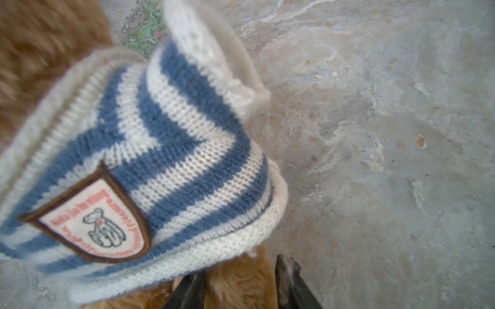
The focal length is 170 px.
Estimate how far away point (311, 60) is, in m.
0.184
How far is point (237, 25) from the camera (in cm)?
21.4
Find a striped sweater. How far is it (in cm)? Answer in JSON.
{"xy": [153, 118], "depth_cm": 5.3}
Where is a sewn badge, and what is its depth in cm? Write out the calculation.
Position in the image: (93, 219)
Opposite edges: (64, 192), (111, 262)
Size in the image = √((111 − 64)² + (262 − 192)²) = 84 px
Actual size ≈ 3.1 cm
Distance from the camera = focal length × actual size / size in the image = 170 × 3.1 / 84 = 6.3 cm
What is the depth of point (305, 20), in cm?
20.1
